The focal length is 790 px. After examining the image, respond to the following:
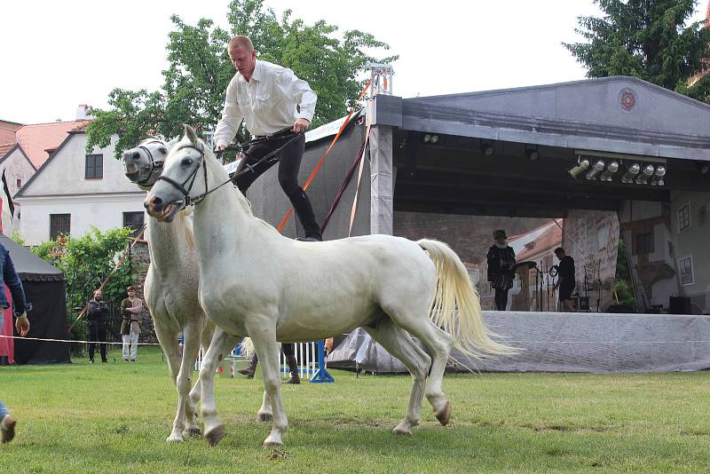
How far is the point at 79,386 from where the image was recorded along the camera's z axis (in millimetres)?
10398

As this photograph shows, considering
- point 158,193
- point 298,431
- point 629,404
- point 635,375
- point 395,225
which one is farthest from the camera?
point 395,225

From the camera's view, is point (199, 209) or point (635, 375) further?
point (635, 375)

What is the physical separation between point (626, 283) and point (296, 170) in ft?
61.6

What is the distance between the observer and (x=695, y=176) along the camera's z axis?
18484 millimetres

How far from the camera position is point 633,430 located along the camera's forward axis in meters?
5.95

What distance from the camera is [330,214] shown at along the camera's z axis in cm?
1338

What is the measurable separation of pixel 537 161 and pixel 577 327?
16.7 feet

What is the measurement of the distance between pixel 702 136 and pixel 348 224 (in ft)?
25.1

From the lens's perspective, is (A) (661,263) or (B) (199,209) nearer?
(B) (199,209)

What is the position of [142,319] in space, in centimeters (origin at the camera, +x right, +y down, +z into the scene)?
(-752, 290, 2786)

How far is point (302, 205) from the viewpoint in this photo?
25.9 ft

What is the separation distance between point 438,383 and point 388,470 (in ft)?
5.47

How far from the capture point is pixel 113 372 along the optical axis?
14047mm

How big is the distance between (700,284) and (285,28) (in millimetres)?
23552

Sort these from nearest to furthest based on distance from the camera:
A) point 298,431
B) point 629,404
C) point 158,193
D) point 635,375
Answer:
1. point 158,193
2. point 298,431
3. point 629,404
4. point 635,375

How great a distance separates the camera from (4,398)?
8.92 metres

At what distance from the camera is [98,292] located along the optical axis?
750 inches

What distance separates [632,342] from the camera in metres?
13.9

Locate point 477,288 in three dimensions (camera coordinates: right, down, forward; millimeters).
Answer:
(3115, 1316, 19969)

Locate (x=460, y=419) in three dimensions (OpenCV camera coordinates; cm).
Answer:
(89, 154, 667)

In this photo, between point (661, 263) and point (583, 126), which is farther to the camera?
point (661, 263)

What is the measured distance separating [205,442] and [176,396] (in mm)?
3477
